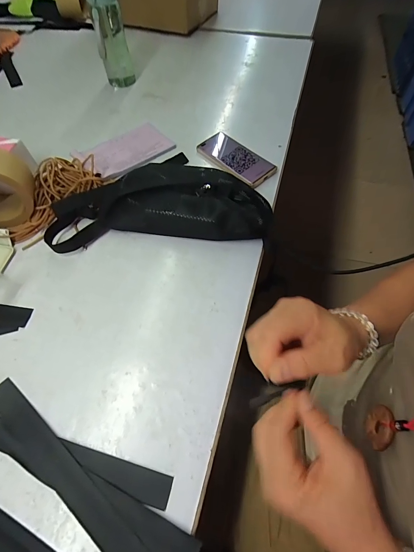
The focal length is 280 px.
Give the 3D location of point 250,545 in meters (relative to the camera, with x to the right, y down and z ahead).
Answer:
(0.058, 0.364, 0.381)

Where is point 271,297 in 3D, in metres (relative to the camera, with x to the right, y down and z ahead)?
(0.125, 0.042, 0.548)

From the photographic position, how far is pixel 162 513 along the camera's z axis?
29.9 cm

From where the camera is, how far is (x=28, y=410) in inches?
13.86

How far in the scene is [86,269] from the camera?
46.0 cm

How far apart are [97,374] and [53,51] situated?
92.5cm

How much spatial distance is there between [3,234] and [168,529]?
0.477 meters

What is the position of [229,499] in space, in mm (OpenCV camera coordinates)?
(31, 313, 395)

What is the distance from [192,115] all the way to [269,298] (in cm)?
57.3

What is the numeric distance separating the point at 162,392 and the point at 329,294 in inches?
14.57

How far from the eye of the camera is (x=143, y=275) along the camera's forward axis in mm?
458

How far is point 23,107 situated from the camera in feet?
2.346

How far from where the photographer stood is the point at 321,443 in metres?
0.223

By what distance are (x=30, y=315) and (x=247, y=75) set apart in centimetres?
85.2

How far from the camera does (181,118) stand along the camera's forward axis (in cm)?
78.2

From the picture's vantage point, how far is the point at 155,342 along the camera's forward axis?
1.291ft

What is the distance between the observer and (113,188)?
0.500 meters

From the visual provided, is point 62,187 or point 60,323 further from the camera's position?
point 62,187

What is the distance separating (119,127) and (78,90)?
132 millimetres

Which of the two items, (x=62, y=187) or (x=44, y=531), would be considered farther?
(x=62, y=187)

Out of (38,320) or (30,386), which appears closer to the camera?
(30,386)

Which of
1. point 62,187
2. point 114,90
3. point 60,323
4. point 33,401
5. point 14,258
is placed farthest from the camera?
point 114,90

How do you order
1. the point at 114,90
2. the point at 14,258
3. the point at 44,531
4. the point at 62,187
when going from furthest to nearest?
the point at 114,90 → the point at 62,187 → the point at 14,258 → the point at 44,531
